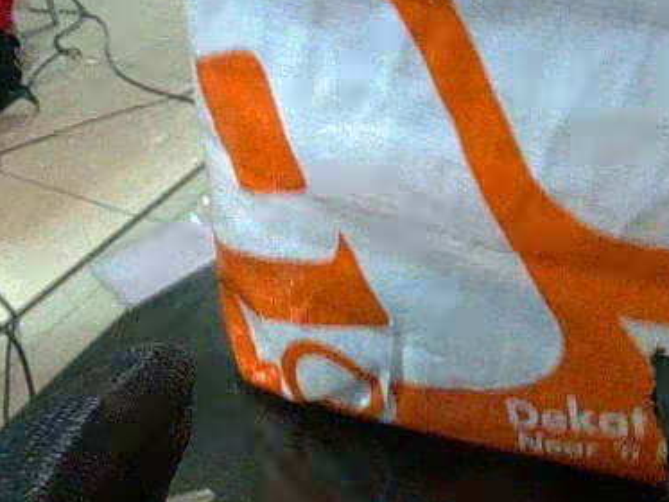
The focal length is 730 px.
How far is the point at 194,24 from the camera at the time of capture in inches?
12.17

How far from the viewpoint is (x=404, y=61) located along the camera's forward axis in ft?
0.806

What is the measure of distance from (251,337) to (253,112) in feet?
0.446

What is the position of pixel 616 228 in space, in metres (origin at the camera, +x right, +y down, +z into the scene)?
(0.093, -0.007, 0.235)

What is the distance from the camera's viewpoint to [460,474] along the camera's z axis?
34.6 centimetres

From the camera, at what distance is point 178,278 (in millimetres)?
477

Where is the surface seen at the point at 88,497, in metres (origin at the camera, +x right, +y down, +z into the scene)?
(-0.024, 0.024, 0.069)

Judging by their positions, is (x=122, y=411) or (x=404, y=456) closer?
(x=122, y=411)

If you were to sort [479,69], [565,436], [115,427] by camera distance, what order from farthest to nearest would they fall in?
1. [565,436]
2. [479,69]
3. [115,427]

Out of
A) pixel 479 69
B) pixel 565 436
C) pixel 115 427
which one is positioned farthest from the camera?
pixel 565 436

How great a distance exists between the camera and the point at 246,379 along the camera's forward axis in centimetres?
40.4

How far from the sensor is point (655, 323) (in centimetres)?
25.1

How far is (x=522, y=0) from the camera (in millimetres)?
211

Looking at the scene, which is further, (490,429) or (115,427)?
(490,429)

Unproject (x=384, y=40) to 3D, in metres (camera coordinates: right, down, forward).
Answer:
(0.017, -0.070, 0.246)

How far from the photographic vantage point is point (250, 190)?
1.058ft

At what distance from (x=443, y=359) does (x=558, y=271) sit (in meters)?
0.073

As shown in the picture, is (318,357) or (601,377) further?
(318,357)

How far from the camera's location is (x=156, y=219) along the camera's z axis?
534 millimetres

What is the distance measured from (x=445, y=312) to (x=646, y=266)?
82 millimetres

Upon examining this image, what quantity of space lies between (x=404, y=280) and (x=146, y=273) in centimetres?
24.4

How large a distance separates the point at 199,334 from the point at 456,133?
0.794 feet

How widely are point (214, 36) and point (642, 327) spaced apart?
0.202m
